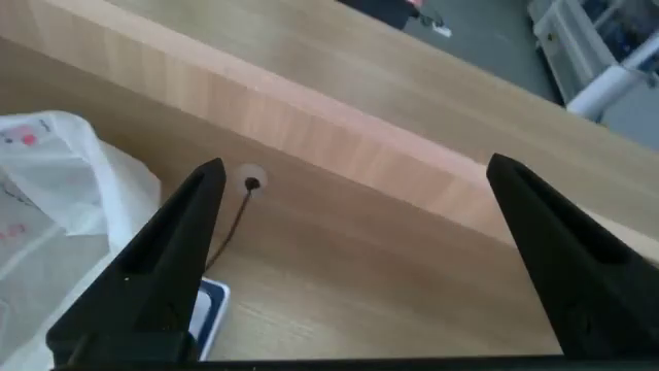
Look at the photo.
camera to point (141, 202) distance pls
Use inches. Roughly 15.2 in.
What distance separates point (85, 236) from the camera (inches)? Roughly 14.8 in.
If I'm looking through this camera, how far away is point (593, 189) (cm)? Roughly 26.3 cm.
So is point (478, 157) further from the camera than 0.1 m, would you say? Yes.
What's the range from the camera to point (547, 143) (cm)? Roughly 27.9 cm.
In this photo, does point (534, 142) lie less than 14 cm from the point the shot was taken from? No.
